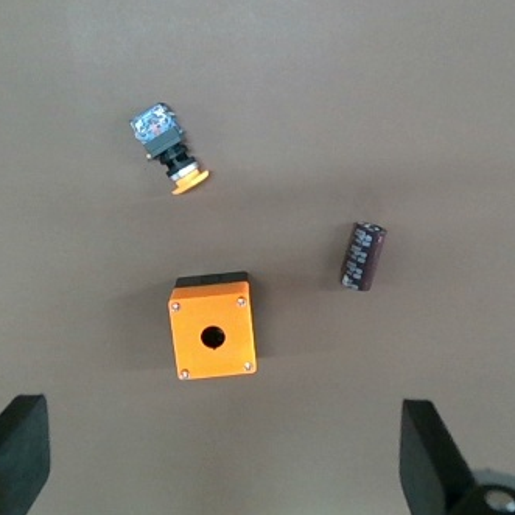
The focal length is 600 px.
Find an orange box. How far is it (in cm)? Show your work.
Pixel: (209, 305)
Opposite edges: (207, 276), (216, 375)
Apparent size = sqrt((216 - 207)^2 + (375 - 276)^2) = 99 px
Physical size: about 9.1 cm
Distance = focal length * physical size / apparent size = 600 * 9.1 / 99 = 55.2 cm
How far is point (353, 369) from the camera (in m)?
0.620
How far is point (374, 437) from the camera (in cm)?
63.7
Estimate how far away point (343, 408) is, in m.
0.629
